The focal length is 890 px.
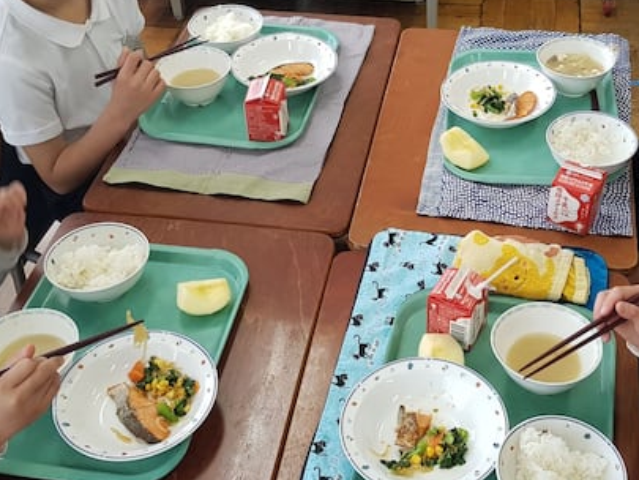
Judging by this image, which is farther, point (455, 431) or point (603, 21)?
point (603, 21)

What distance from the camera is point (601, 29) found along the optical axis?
3.04 m

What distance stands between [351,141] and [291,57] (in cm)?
29

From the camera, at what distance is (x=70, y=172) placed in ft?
5.27

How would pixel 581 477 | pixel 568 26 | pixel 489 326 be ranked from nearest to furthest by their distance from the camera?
pixel 581 477 < pixel 489 326 < pixel 568 26

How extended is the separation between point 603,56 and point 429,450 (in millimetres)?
921

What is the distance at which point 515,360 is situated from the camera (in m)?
1.16

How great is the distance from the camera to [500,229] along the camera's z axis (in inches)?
53.2

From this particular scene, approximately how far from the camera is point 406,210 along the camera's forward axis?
1.39 m

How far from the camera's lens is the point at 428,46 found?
5.71 feet

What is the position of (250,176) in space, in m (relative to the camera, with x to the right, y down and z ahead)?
(-0.11, -0.10, 1.47)

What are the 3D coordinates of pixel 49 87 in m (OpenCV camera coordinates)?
(-0.49, -0.28, 1.66)

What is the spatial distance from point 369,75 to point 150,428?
2.81 ft

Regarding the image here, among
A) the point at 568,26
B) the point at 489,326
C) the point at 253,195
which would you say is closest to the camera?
the point at 489,326

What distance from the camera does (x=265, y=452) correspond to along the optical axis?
107 centimetres

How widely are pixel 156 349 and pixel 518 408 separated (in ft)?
1.54

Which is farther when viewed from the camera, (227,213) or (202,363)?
(227,213)

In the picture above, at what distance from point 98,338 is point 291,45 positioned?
80 cm

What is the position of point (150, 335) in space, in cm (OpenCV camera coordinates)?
(-22, 12, 118)

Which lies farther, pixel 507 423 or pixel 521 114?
pixel 521 114

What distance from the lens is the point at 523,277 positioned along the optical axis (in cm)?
123

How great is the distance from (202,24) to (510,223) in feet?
2.64

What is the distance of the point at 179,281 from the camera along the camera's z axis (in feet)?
4.29
